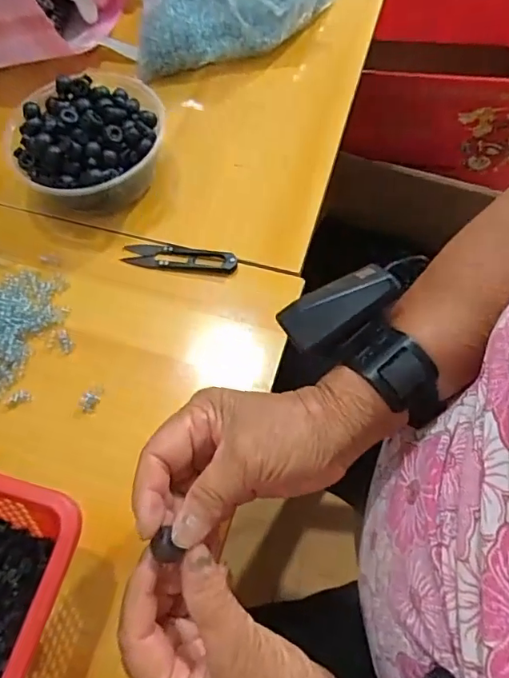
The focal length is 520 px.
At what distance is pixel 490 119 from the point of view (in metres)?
0.796

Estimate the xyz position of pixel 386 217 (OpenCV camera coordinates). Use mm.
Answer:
(279, -256, 1093)

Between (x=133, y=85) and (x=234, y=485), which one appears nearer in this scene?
(x=234, y=485)

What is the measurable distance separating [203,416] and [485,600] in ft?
0.517

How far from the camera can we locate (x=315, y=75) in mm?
575

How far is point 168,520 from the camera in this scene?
285 mm

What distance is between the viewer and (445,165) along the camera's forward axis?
0.886 meters

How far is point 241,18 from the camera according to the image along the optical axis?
1.741ft

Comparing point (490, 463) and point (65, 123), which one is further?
point (65, 123)

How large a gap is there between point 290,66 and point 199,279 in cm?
28.8

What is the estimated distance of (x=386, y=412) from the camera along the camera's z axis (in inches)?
11.59

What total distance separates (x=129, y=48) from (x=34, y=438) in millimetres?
429

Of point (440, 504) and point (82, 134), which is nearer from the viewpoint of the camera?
point (440, 504)

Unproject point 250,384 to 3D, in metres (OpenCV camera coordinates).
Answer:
(-0.003, 0.036, 0.410)

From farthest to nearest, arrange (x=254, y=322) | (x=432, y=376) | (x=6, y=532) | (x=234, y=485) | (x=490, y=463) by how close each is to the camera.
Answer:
1. (x=254, y=322)
2. (x=6, y=532)
3. (x=432, y=376)
4. (x=234, y=485)
5. (x=490, y=463)

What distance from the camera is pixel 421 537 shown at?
28.1 centimetres

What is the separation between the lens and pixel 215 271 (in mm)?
447

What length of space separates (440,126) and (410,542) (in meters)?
0.724

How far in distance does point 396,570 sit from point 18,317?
338 millimetres

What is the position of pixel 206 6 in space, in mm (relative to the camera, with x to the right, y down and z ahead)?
(-50, -346, 529)

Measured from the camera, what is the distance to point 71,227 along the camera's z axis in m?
0.474

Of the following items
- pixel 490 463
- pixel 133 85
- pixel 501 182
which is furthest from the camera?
pixel 501 182

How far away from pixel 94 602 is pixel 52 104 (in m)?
0.426
